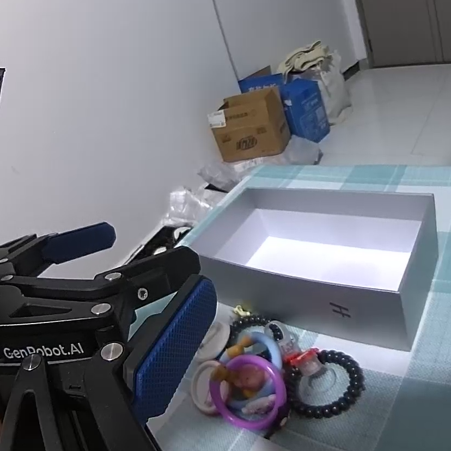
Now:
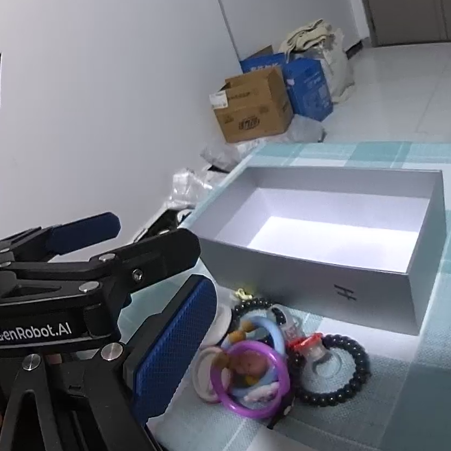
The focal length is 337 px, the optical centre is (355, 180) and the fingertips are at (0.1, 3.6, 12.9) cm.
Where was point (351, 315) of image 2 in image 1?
[345, 332]
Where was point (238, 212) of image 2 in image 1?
[237, 232]
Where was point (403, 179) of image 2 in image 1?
[397, 202]
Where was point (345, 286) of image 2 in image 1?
[340, 304]
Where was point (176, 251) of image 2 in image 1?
[178, 268]
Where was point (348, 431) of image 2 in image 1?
[342, 442]
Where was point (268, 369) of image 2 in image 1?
[265, 382]
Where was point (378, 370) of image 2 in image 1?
[371, 384]
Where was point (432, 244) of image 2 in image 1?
[424, 264]
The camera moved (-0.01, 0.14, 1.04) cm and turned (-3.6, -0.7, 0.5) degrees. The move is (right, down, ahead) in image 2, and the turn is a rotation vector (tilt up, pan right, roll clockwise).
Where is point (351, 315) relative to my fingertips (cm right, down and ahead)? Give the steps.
Same point in image 1: (345, 332)
Lens distortion: too large to triangulate
Depth by eye ≈ 20.5 cm
Right of the camera ≈ -0.3 cm
Down from the camera ≈ 8.7 cm
From the fingertips = (right, down, depth) - fingertips = (-0.3, 8.7, 20.5) - (0.1, 3.6, 12.9) = (-0.4, 5.1, 7.6) cm
Between the fingers? no
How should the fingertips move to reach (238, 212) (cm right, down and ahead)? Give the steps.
Same point in image 1: (237, 232)
Lens distortion: small
Without the rotation = (237, 232) rotated by (3.6, 0.7, -0.5) degrees = (243, 211)
Parallax in x = 243 - 238 = 5 px, too small to triangulate
Depth by eye ≈ 29.3 cm
Right of the camera ≈ -10.6 cm
Down from the camera ≈ 2.9 cm
From the fingertips = (right, down, depth) - fingertips = (-10.6, 2.9, 29.3) - (0.1, 3.6, 12.9) = (-10.7, -0.7, 16.4) cm
Between the fingers? no
